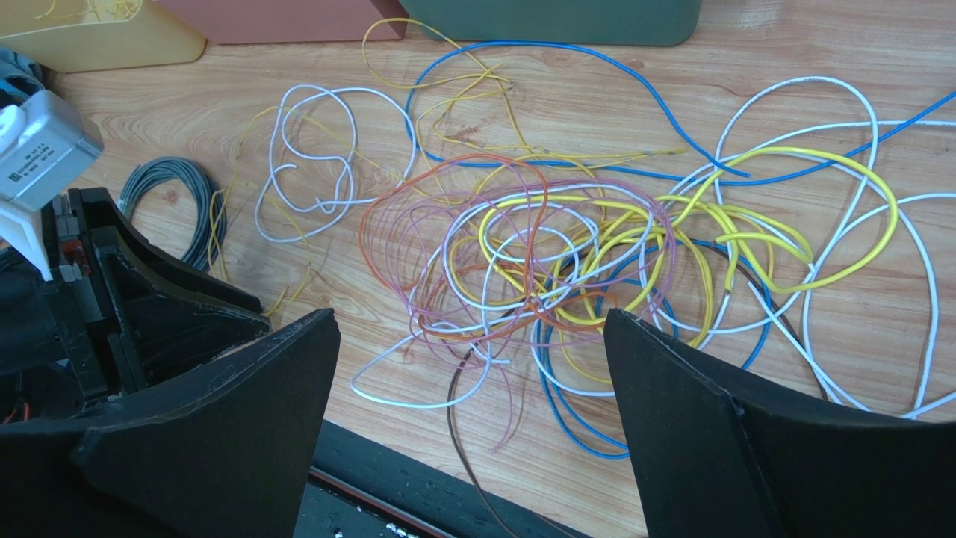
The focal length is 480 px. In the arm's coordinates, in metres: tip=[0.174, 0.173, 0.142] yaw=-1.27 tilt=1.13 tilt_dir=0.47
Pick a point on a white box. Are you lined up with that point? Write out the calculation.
White box: pixel (39, 140)
Where the gripper would land if lowered straight down: (551, 345)
Error right in the image ~ -0.176 m
Error up in the image ~ 0.077 m
Image right, in the arm's axes = (cos(yaw), sin(yaw)) = (cos(-1.27), sin(-1.27)) = (0.296, -0.955)
Image up, in the arm's axes = (-sin(yaw), cos(yaw)) = (0.955, 0.296)
Move = error right * image right + error up * image up = -0.176 * (0.296, -0.955) + 0.077 * (0.955, 0.296) = (0.021, 0.191) m
New position = tip + move = (0.174, 0.173) + (0.021, 0.191) = (0.195, 0.364) m
Length of the move = sqrt(0.021**2 + 0.191**2) = 0.192 m
Lined up (within 0.02 m)? 0.192 >= 0.02, so no
